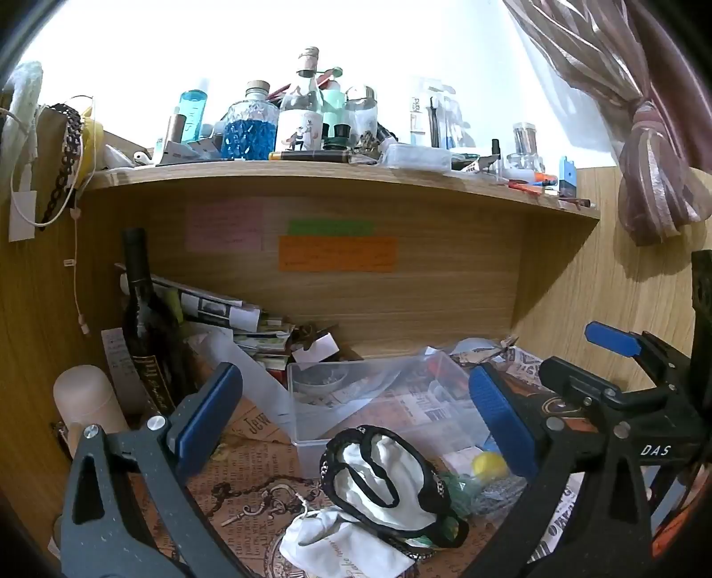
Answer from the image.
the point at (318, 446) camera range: 0.24 m
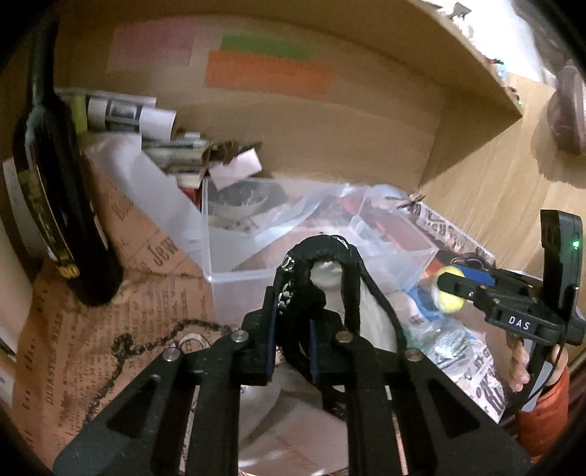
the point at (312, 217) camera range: 0.37 m
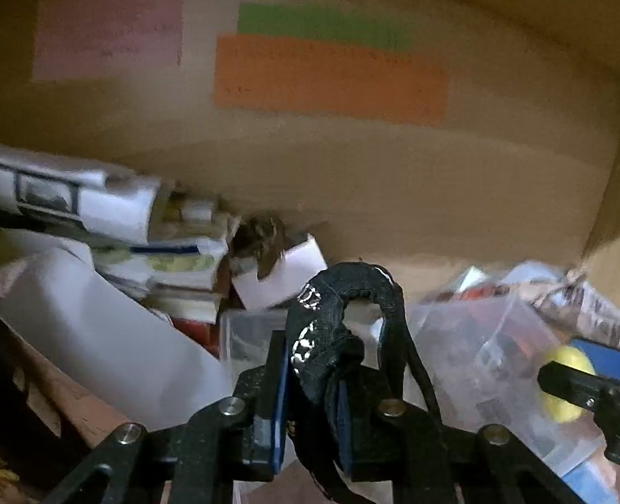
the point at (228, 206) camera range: 0.30 m
